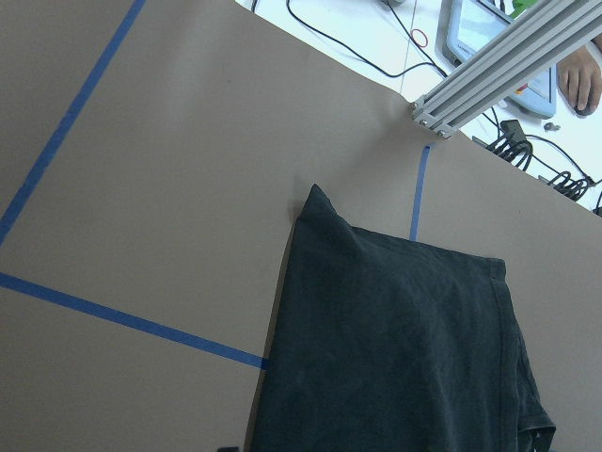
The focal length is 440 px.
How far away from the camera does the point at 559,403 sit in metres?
0.564

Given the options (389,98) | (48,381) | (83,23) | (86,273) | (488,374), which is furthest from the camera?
(389,98)

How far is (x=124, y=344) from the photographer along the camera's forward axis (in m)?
0.368

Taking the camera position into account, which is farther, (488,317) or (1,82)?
(488,317)

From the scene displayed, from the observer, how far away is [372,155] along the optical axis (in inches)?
22.01

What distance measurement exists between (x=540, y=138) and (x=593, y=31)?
1.736 feet

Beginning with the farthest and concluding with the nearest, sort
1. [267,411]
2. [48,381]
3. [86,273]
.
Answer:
[267,411] → [86,273] → [48,381]

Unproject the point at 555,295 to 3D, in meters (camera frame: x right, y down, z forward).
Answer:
(0.365, 0.096, 0.628)

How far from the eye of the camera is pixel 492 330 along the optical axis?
54.8cm

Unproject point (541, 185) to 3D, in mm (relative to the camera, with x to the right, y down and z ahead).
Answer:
(384, -68, 700)

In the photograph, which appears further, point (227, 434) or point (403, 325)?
point (403, 325)

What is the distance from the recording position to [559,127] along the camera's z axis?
0.954m

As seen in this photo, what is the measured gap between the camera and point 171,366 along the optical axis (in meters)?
0.378

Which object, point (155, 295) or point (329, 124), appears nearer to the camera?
point (155, 295)

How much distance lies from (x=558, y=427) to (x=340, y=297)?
0.346 meters

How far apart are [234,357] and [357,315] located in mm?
142

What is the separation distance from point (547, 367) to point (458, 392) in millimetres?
163

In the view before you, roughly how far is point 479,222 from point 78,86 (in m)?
0.513

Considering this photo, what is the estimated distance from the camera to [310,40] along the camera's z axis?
2.377 ft

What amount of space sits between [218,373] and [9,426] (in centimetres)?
15.9

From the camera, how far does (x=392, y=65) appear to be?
31.26 inches

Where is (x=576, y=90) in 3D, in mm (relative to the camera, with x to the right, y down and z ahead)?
(636, -319, 1009)

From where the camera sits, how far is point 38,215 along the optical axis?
14.57 inches
